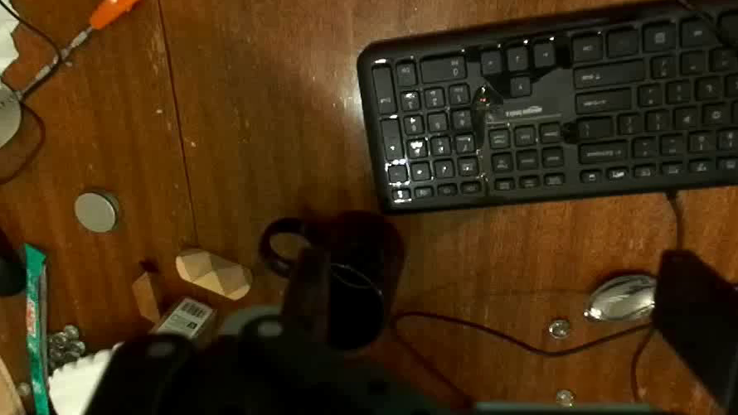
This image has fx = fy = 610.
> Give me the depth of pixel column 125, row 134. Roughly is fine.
0.55 m
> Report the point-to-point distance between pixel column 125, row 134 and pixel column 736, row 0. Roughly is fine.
0.49 m
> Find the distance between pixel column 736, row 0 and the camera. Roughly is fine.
0.40 m
